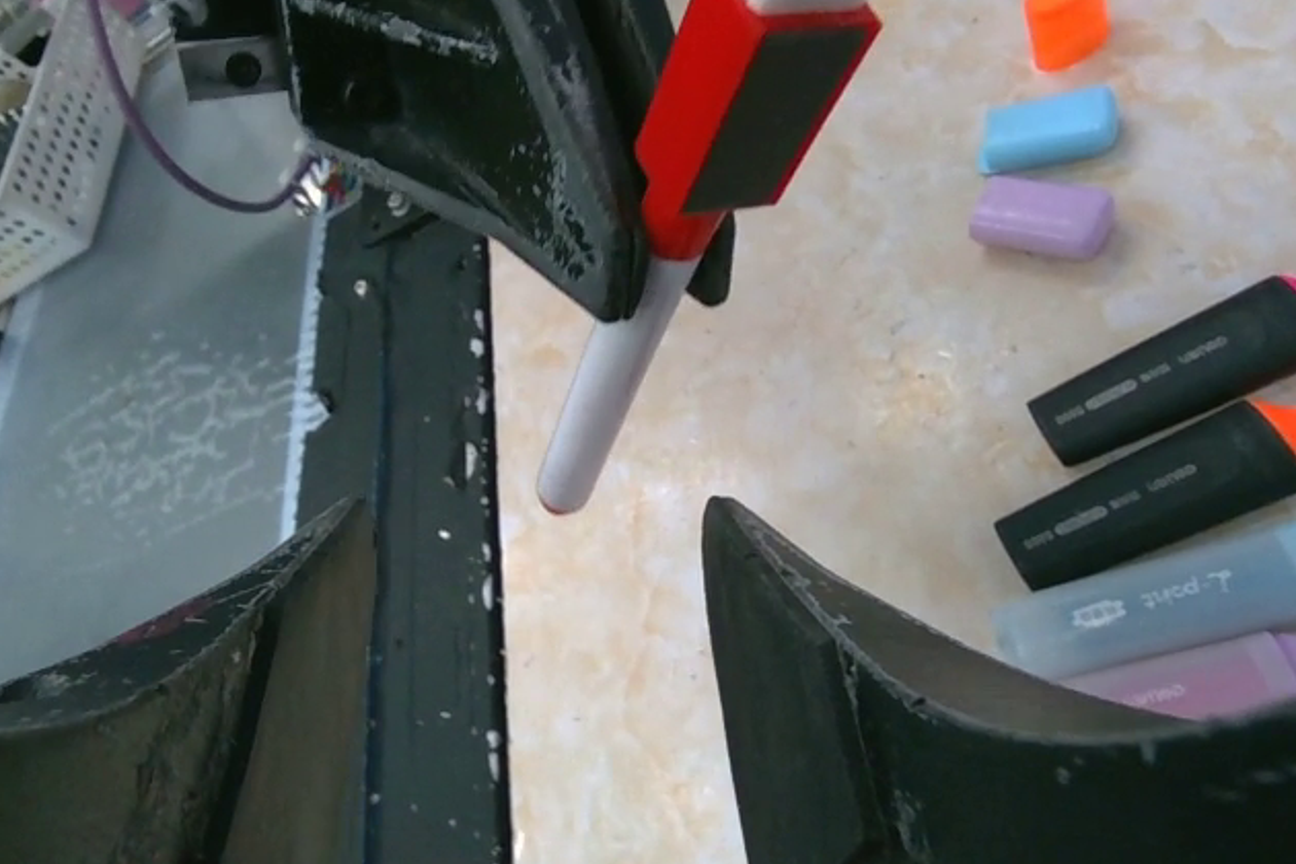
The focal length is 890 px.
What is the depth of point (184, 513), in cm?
50.4
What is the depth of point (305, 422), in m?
0.478
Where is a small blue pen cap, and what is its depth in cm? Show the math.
Pixel: (1052, 130)
Endpoints: (1041, 99), (1054, 163)
Size in the image = sqrt((1054 - 1041)**2 + (163 - 99)**2) = 65 px
Physical size ~ 2.3 cm
Depth = focal length * physical size / size in the image = 890 * 2.3 / 65 = 31.5 cm
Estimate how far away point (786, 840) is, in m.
0.096
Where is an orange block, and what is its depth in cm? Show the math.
Pixel: (1062, 3)
Endpoints: (1026, 24), (1105, 8)
Size in the image = sqrt((1105 - 1026)**2 + (24 - 8)**2) = 81 px
Physical size ~ 2.7 cm
Depth = focal length * physical size / size in the image = 890 * 2.7 / 81 = 29.7 cm
